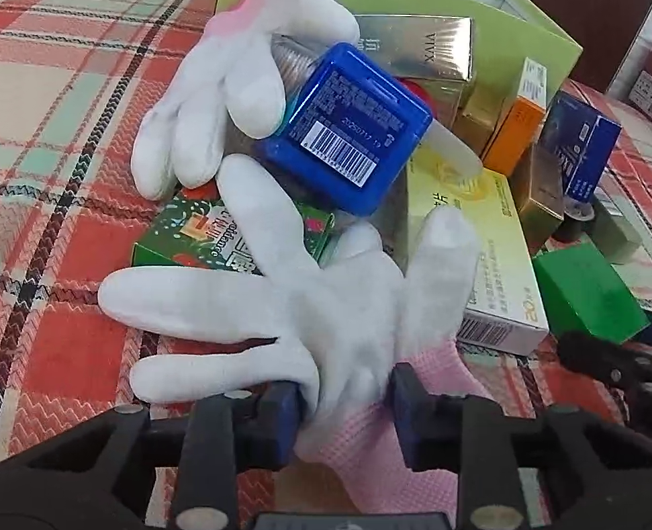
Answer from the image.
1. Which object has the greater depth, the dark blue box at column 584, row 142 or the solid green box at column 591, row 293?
The dark blue box.
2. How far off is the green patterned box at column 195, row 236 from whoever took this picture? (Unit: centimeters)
17.5 cm from the camera.
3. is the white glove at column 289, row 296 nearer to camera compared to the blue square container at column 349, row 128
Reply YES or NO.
YES
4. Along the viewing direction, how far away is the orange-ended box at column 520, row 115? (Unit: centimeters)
Depth: 25.7 cm.
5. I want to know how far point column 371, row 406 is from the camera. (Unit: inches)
Roughly 5.4 in.
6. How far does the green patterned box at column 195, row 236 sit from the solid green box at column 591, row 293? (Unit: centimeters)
About 18.4 cm.
